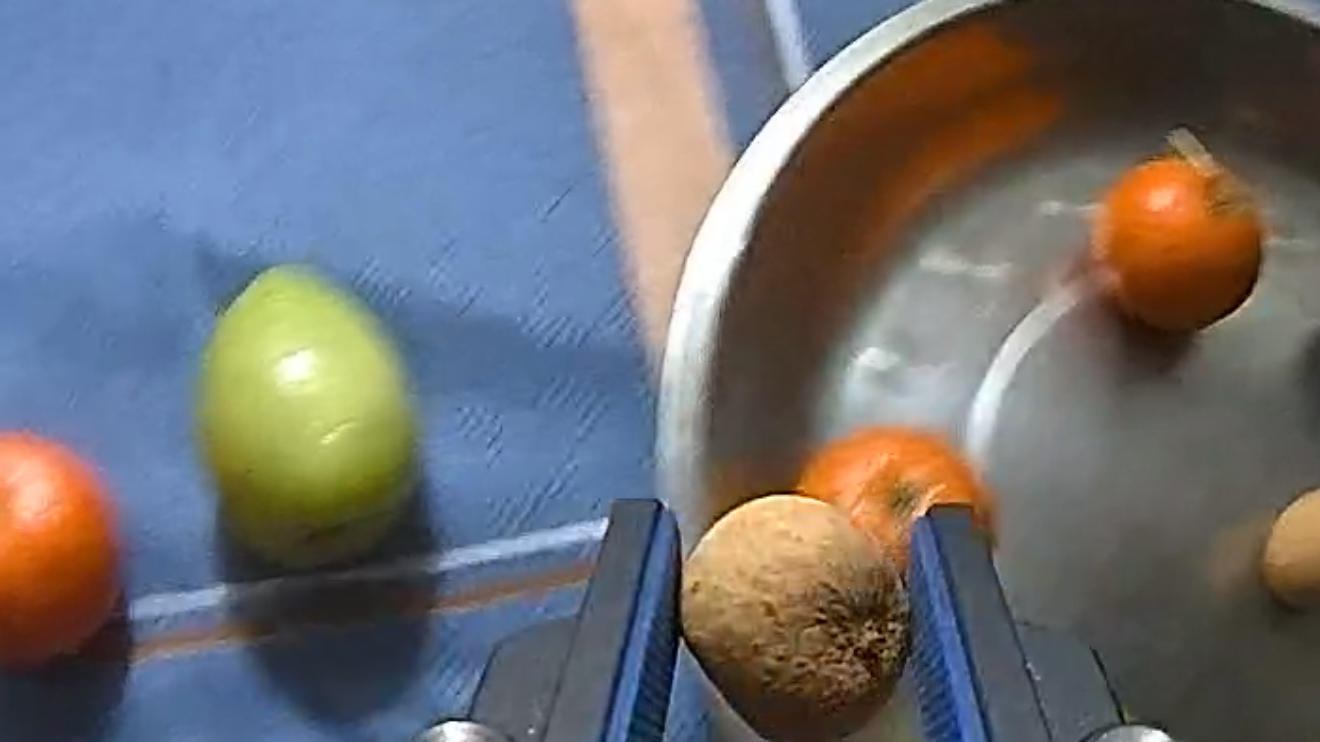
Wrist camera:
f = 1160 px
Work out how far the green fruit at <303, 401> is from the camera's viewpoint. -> 17.2 cm
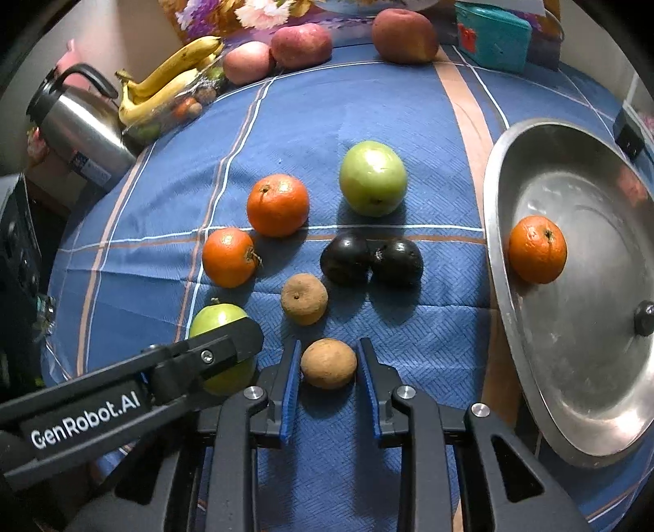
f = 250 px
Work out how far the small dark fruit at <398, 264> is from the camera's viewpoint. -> 11.3 cm
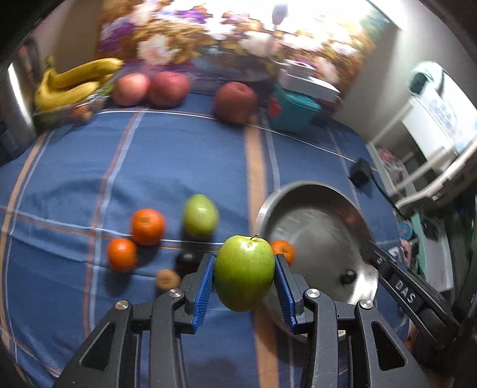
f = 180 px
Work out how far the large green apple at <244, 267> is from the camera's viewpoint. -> 9.5 cm
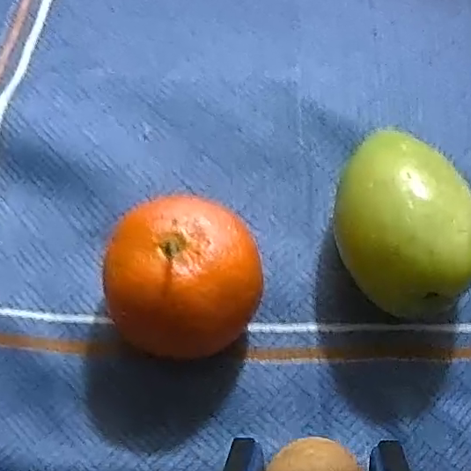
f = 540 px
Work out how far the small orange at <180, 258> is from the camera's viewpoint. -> 11.5 cm
